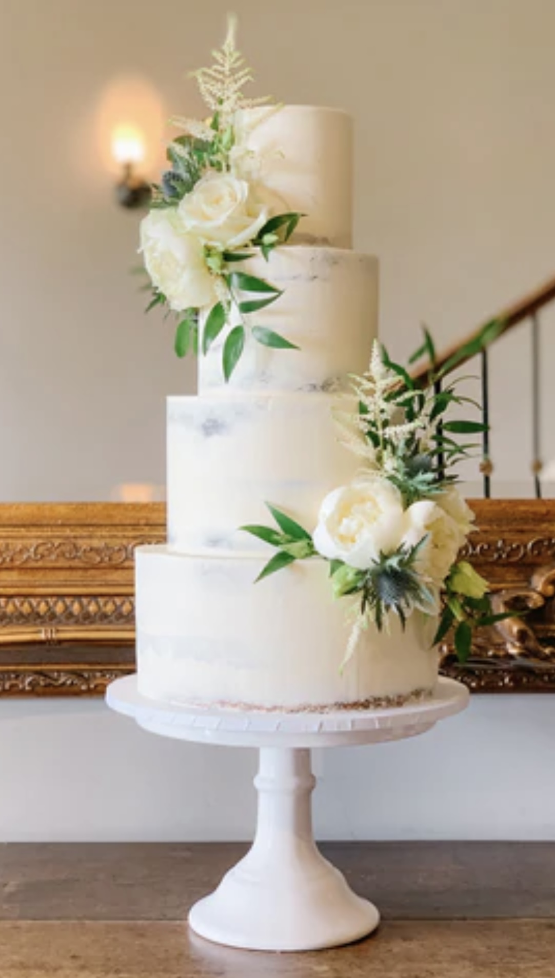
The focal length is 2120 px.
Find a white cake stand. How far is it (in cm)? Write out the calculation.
Location: (285, 834)
Edges: (282, 949), (285, 714)
Apparent size = √((285 − 282)² + (949 − 714)²) = 235 px
Actual size ≈ 20.6 cm
Depth = focal length × actual size / apparent size = 2120 × 20.6 / 235 = 185.8 cm
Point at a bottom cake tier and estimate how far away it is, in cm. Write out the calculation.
Location: (267, 639)
Edges: (138, 613), (435, 672)
Apparent size = √((435 − 138)² + (672 − 613)²) = 303 px
Actual size ≈ 25.1 cm
Depth = focal length × actual size / apparent size = 2120 × 25.1 / 303 = 175.6 cm
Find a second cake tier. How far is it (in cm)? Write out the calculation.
Location: (248, 467)
Edges: (167, 502), (353, 408)
Apparent size = √((353 − 167)² + (502 − 408)²) = 208 px
Actual size ≈ 17.5 cm
Depth = focal length × actual size / apparent size = 2120 × 17.5 / 208 = 178.4 cm
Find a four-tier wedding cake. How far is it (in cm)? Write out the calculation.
Location: (273, 463)
Edges: (254, 702), (302, 106)
Apparent size = √((302 − 254)² + (702 − 106)²) = 598 px
Actual size ≈ 50.5 cm
Depth = focal length × actual size / apparent size = 2120 × 50.5 / 598 = 179.0 cm
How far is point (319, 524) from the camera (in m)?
1.737
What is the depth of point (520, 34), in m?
2.065
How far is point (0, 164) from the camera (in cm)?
208.9
